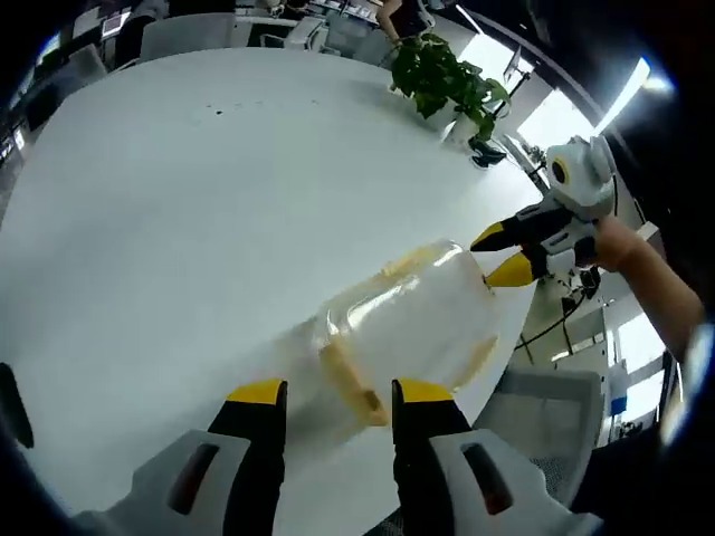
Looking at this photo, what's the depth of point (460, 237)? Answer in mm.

368

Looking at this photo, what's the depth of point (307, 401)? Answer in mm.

171

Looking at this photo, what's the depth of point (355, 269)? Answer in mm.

248

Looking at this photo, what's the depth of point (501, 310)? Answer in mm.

340

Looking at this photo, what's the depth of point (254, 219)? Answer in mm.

226

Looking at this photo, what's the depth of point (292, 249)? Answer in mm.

228

